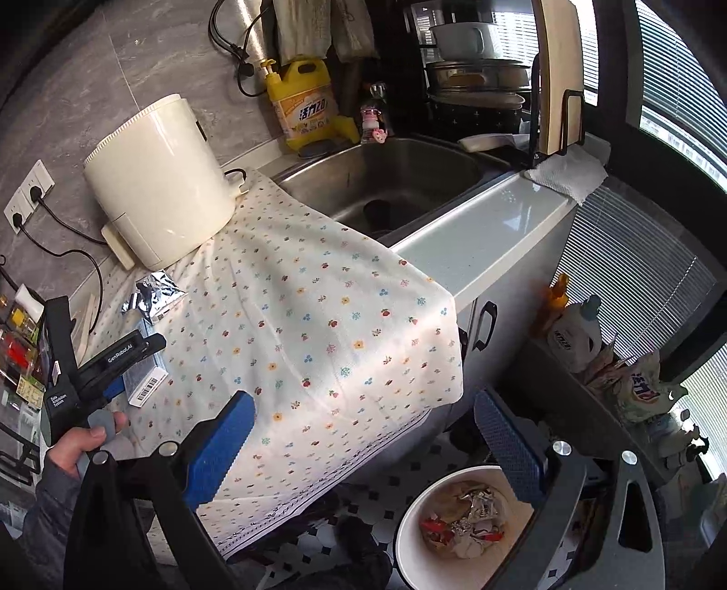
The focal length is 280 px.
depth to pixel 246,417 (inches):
4
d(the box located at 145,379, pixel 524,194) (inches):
21
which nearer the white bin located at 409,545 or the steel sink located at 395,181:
white bin
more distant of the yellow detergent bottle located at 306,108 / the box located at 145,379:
yellow detergent bottle
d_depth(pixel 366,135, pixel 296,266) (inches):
5
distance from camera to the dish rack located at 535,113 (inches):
10
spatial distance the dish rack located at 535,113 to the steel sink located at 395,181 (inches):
14
